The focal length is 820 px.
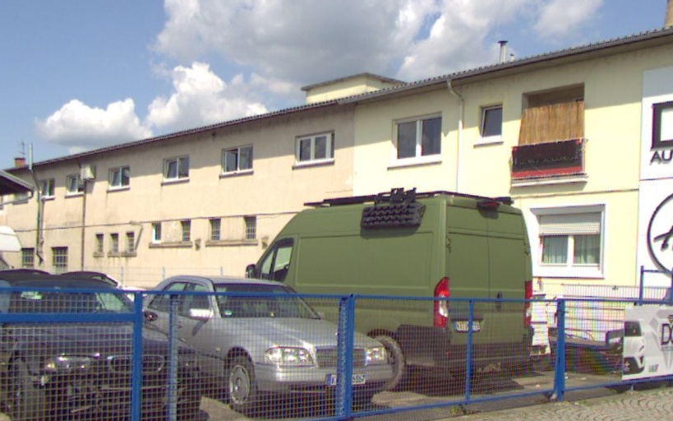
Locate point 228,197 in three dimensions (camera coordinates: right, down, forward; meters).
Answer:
(-4.27, -0.49, 31.67)

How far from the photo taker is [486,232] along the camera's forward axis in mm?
10965

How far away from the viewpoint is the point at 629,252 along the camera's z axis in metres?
20.5

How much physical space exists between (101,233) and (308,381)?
1293 inches

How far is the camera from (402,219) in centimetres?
1073

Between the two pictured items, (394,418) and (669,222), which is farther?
(669,222)

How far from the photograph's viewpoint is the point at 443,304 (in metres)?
10.3

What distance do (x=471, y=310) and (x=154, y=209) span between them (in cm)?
2645

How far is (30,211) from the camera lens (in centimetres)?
4384

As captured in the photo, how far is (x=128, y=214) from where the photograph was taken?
121 feet

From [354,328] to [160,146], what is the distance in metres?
27.2

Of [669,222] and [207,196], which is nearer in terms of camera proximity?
[669,222]

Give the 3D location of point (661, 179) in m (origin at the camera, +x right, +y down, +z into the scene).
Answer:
(7.56, -0.65, 20.13)

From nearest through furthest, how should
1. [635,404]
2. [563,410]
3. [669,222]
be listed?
[563,410] < [635,404] < [669,222]

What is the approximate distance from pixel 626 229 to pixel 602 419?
40.8 ft

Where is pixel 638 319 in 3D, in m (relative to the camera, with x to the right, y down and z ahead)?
(4.21, 1.49, 11.81)

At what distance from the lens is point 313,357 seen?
7.48 meters

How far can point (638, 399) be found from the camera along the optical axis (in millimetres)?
10840

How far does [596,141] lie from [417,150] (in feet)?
19.3

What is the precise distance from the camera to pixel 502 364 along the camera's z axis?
1128cm

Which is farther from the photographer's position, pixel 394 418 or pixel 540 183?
pixel 540 183

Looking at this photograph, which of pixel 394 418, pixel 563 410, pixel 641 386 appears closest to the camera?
pixel 394 418

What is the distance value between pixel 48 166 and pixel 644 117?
3177cm
